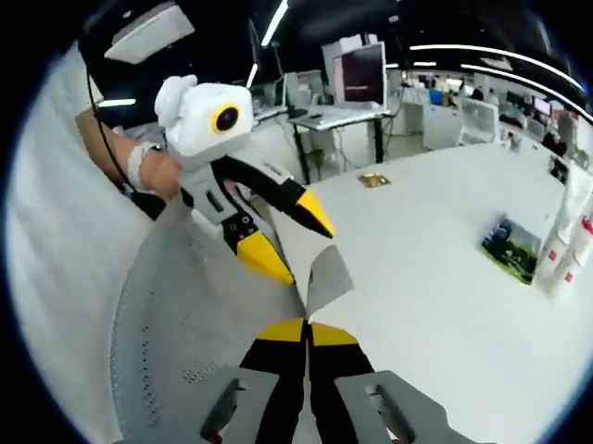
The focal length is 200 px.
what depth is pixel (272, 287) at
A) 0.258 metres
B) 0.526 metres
A) 0.258 metres
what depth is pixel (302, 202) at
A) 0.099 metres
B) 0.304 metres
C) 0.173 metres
C) 0.173 metres
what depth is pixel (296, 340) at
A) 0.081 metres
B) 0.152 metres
A) 0.081 metres
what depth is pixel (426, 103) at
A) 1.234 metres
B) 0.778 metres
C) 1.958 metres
C) 1.958 metres
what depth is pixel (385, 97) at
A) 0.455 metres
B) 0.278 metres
A) 0.455 metres
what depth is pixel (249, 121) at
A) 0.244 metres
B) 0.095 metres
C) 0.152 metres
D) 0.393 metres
C) 0.152 metres
